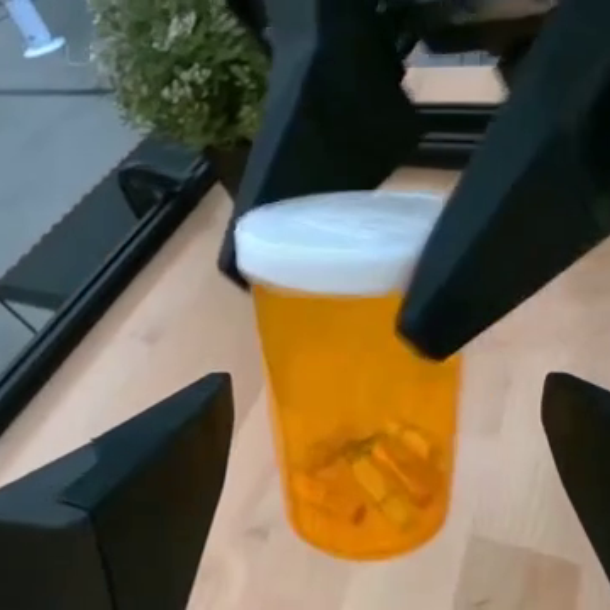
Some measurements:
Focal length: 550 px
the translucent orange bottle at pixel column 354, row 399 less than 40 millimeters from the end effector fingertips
yes
